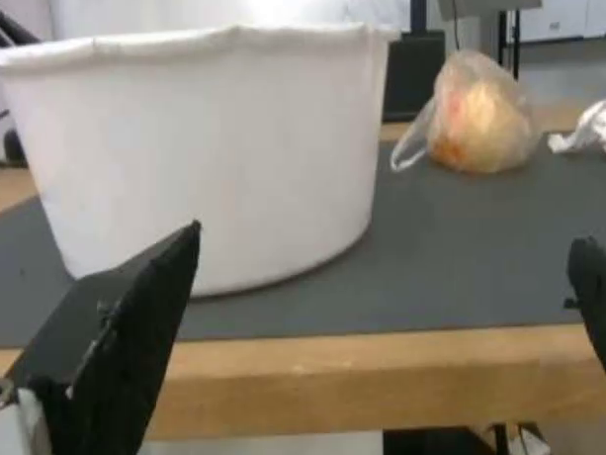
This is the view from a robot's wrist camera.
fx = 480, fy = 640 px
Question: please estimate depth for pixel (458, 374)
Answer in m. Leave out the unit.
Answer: 0.178

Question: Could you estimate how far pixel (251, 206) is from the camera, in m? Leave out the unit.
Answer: 0.219

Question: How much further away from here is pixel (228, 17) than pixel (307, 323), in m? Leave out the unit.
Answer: 0.631

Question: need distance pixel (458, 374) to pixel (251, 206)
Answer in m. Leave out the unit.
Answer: 0.104

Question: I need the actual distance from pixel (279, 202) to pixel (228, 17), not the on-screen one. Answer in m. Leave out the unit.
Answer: 0.679

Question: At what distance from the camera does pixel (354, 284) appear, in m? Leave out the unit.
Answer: 0.237

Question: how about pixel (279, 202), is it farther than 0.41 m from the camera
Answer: no

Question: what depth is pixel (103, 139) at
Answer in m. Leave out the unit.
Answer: 0.210

